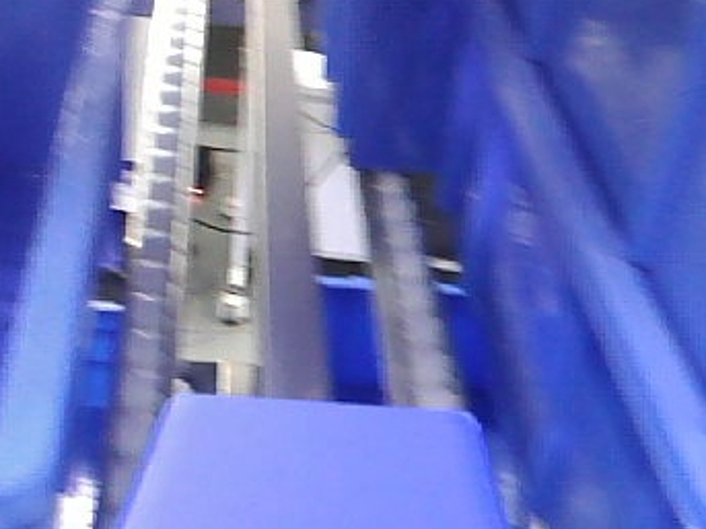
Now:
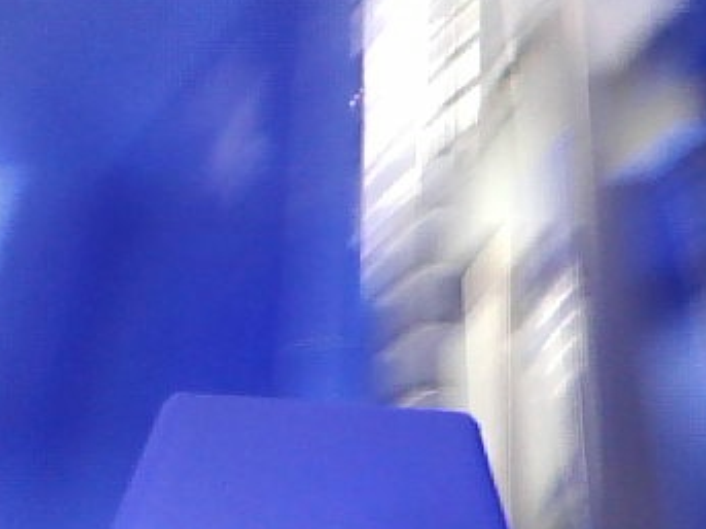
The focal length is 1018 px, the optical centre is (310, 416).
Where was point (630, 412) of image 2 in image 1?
[279, 283]
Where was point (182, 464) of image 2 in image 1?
moved
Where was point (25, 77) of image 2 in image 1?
out of view
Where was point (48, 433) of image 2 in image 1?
out of view
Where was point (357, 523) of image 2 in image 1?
moved
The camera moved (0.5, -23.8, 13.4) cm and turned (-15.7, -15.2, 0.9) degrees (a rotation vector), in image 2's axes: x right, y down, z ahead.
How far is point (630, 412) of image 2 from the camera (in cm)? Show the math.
Same point in image 1: (279, 283)
Lens distortion: small
With the camera's turn undone = (279, 283) rotated by (15.7, 15.2, -0.9) degrees = (559, -31)
Parallax in y = -31 - 412 = -443 px
Pixels from centre = -31 - 416 = -447 px
Depth = (focal length × move down - pixels from centre × move ahead) / parallax = (1018 × (-23.8) - (-447) × 13.4) / (-443) = (-24228.4 - (-5989.8)) / (-443) = -18238.6 / (-443) = 41.2 cm
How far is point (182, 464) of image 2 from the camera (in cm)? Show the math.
Same point in image 1: it moved, so can't triangulate
Estimated depth ≈ 12.0 cm
